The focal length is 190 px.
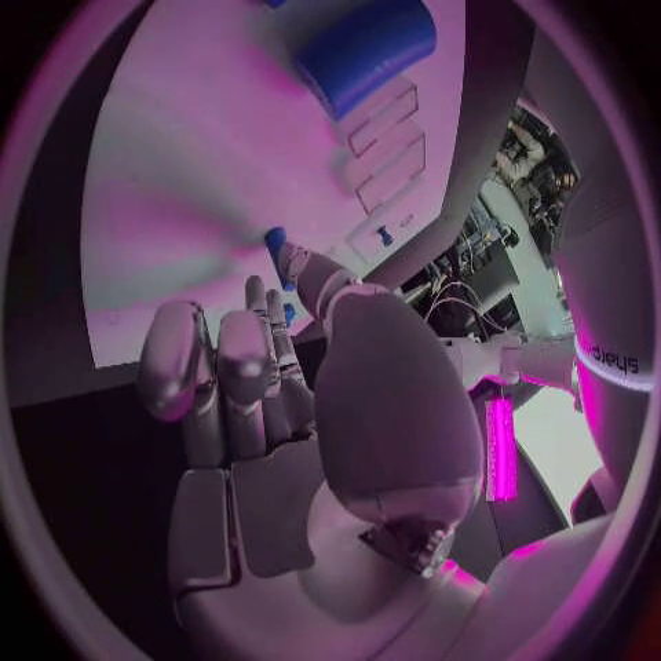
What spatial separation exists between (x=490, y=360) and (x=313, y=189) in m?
0.505

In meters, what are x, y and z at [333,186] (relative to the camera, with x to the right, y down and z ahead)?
(0.007, -0.094, 0.135)

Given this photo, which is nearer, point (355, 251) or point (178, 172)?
point (178, 172)

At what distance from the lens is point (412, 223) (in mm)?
265

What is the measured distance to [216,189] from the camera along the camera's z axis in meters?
0.086

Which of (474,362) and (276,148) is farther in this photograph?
(474,362)

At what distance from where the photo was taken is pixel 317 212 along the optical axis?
0.152 metres

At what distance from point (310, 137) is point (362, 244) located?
6.32 inches

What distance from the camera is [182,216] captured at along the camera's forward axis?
0.276 feet

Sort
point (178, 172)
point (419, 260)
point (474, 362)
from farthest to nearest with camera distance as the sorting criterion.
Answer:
1. point (419, 260)
2. point (474, 362)
3. point (178, 172)

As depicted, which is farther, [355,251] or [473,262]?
[473,262]

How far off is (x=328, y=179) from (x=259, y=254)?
7.9 cm

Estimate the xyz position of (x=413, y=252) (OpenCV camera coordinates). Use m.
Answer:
(0.226, -0.157, 0.432)

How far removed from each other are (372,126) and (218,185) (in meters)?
0.100

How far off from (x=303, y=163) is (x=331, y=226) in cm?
7.6

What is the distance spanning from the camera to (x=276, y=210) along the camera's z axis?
127 mm

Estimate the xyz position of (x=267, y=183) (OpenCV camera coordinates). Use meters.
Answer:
(-0.038, -0.076, 0.104)

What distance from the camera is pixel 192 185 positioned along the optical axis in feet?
0.244

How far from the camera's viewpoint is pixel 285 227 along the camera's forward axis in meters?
0.148

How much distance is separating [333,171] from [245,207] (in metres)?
0.069

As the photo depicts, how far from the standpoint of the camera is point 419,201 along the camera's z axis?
0.214 metres

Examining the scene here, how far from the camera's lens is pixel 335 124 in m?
0.089

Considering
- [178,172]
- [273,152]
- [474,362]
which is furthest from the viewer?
[474,362]
